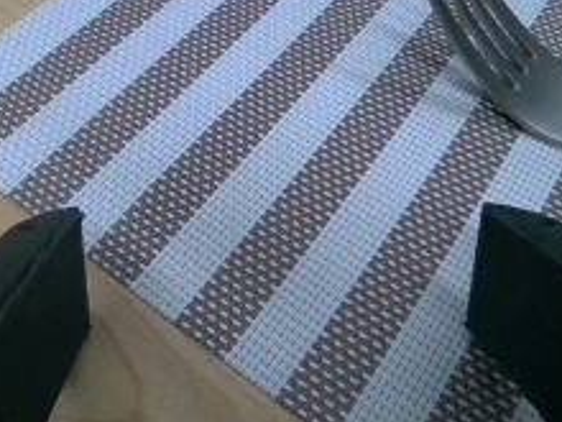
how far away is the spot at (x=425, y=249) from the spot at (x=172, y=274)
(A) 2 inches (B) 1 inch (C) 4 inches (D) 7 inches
(A) 2 inches
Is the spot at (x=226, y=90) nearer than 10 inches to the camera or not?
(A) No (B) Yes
(B) Yes
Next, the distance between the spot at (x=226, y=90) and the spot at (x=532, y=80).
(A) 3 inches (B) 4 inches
(A) 3 inches
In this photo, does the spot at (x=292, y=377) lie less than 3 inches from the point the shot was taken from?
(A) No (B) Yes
(A) No
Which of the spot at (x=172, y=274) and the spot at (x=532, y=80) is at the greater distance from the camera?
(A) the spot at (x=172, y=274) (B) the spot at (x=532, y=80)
(B) the spot at (x=532, y=80)
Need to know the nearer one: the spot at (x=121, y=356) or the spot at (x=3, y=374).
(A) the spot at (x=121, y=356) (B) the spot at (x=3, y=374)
(B) the spot at (x=3, y=374)
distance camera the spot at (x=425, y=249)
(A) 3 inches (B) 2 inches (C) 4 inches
(C) 4 inches
